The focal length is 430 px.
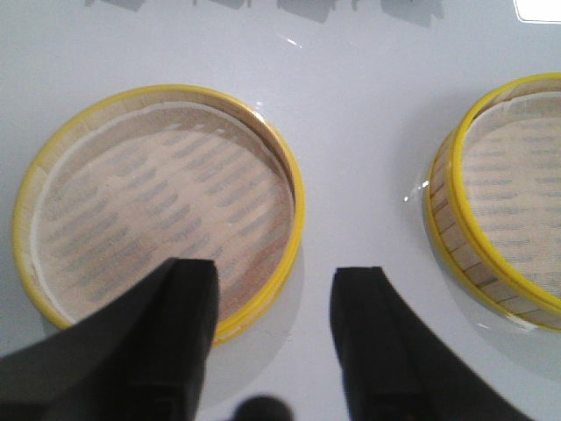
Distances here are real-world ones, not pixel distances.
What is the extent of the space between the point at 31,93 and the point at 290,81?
264 millimetres

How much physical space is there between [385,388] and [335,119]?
1.258 feet

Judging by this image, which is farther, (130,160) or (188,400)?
(130,160)

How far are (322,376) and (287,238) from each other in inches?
4.46

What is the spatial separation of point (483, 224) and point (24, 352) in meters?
0.365

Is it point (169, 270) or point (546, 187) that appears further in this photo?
point (546, 187)

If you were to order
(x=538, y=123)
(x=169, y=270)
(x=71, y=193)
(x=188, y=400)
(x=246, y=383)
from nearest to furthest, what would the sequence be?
(x=188, y=400), (x=169, y=270), (x=246, y=383), (x=71, y=193), (x=538, y=123)

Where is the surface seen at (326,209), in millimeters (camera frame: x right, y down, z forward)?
(43, 17, 404)

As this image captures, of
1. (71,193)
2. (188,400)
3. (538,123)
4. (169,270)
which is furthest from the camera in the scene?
(538,123)

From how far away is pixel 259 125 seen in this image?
0.377 metres

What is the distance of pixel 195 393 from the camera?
0.085m

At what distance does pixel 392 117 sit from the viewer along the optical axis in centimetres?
44.2

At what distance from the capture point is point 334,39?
0.479m

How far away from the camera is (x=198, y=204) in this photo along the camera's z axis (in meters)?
0.386

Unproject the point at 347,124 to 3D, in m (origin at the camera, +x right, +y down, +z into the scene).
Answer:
(0.068, -0.067, 0.437)

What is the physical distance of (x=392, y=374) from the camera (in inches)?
2.97

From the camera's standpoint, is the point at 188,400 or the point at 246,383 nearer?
the point at 188,400

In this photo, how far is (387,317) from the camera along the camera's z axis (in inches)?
3.61

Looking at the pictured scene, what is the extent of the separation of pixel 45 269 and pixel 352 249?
0.824ft

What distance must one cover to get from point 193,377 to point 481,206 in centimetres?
34.8

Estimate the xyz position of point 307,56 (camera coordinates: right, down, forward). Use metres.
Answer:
(0.028, -0.146, 0.468)

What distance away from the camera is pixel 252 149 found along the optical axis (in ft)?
1.300

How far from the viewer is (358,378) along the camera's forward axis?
79mm
